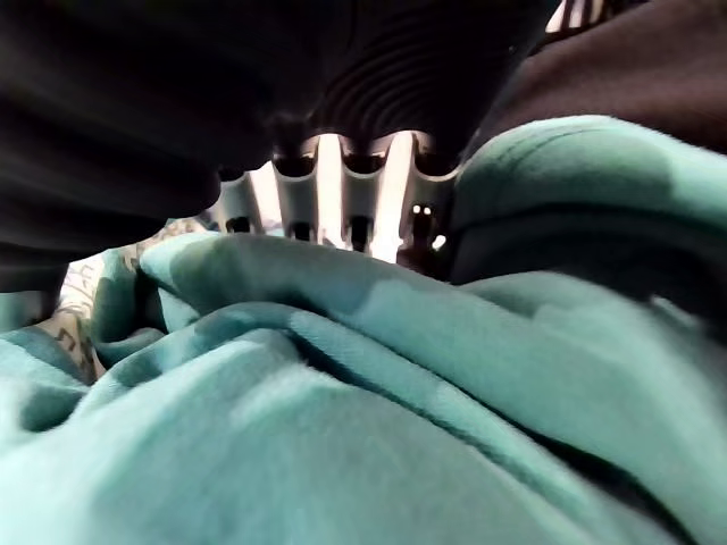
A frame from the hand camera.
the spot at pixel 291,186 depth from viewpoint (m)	0.093
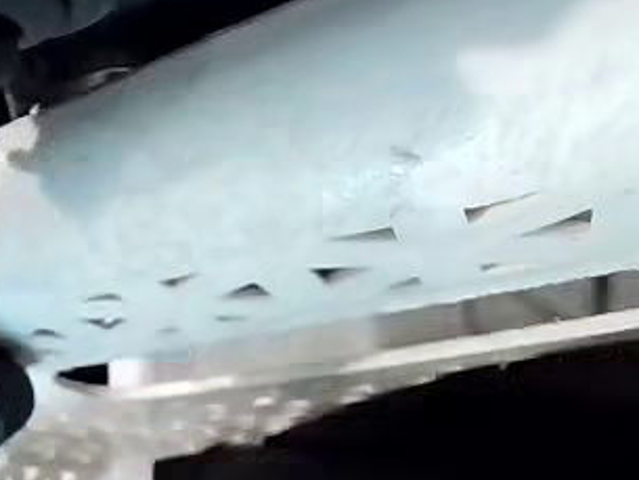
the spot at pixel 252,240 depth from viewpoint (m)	0.084
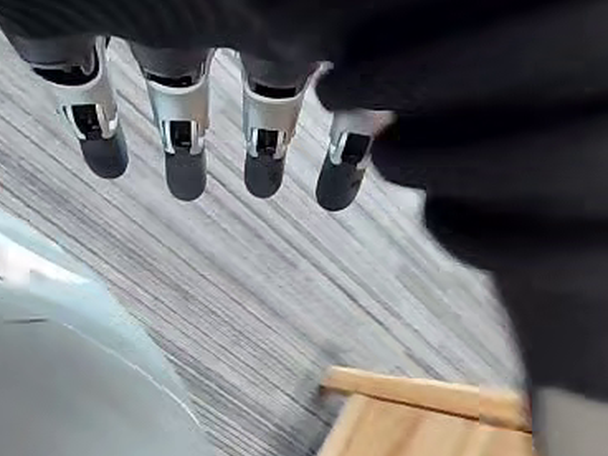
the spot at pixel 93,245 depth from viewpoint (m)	0.489
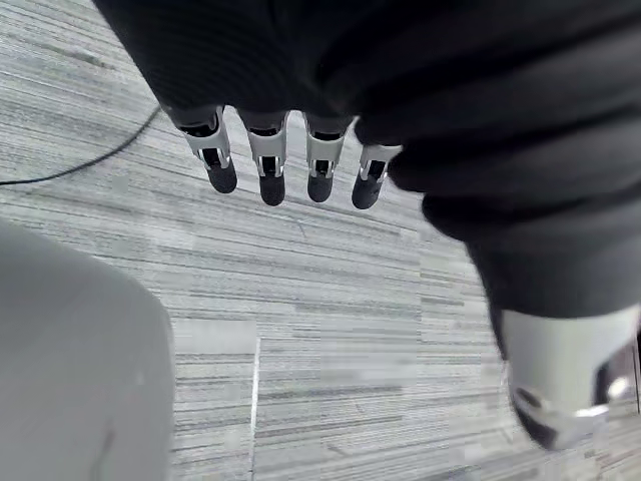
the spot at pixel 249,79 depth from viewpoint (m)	0.061
